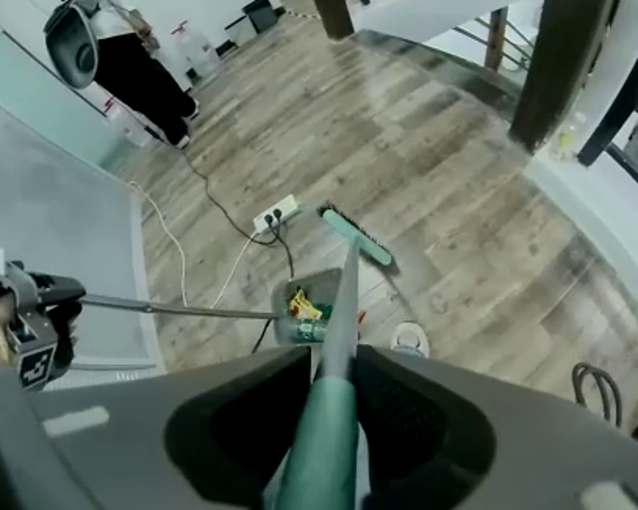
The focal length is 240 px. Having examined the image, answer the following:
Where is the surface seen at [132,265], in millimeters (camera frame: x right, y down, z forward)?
(-1186, 83, 1308)

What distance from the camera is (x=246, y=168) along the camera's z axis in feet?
4.026

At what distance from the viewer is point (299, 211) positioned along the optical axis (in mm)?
1007

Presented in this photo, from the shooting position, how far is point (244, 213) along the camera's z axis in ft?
3.708

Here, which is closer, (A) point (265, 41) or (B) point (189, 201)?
(B) point (189, 201)

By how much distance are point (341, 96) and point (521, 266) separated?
1.177 metres

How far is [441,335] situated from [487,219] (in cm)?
42.7

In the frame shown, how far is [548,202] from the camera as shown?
62.2 centimetres

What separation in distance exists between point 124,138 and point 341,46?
2399 millimetres

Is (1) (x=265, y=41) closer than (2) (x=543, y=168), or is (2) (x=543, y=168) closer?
(2) (x=543, y=168)

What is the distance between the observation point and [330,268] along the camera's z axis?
2.903 feet

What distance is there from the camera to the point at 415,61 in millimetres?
1014

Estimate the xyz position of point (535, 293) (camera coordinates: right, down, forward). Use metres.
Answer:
(0.688, 0.137, 0.587)

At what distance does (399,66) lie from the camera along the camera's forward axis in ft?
3.422

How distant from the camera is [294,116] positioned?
1.211m

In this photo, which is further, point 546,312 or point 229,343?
point 229,343

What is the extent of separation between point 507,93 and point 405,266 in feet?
3.224
